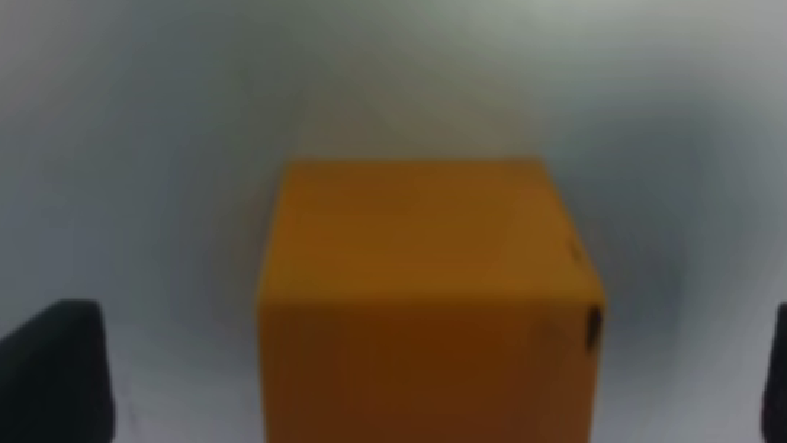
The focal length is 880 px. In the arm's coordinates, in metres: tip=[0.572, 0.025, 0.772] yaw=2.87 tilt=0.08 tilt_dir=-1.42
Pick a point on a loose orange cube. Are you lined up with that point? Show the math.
Loose orange cube: pixel (427, 299)
Where the gripper would land: (443, 331)
Offset right in the image ≈ -0.002 m
Offset up in the image ≈ 0.012 m
Image right, in the arm's axes = (cos(yaw), sin(yaw)) = (cos(2.87), sin(2.87)) = (-0.963, 0.268)
Image up, in the arm's axes = (-sin(yaw), cos(yaw)) = (-0.268, -0.963)
Move = offset right · image right + offset up · image up = -0.002 · (-0.963, 0.268) + 0.012 · (-0.268, -0.963) = (-0.001, -0.012) m
Target = tip + move = (0.572, 0.025) + (-0.001, -0.012) = (0.571, 0.013) m
Length of the move = √((-0.001)² + (-0.012)²) = 0.012 m
Lined up (within 0.02 m)? 0.012 < 0.02, so yes
